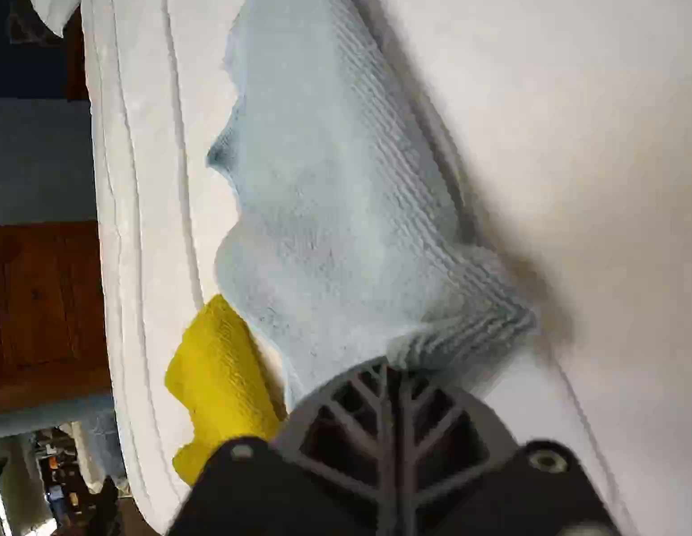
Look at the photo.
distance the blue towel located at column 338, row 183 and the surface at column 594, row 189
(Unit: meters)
Approx. 0.090 meters
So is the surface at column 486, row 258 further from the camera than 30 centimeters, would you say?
No
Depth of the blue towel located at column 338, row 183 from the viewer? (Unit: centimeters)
Approx. 16.0 centimeters
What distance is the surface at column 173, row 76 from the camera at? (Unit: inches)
Approx. 16.4 inches
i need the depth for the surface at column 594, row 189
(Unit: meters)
Approx. 0.098 meters
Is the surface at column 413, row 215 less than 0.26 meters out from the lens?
Yes
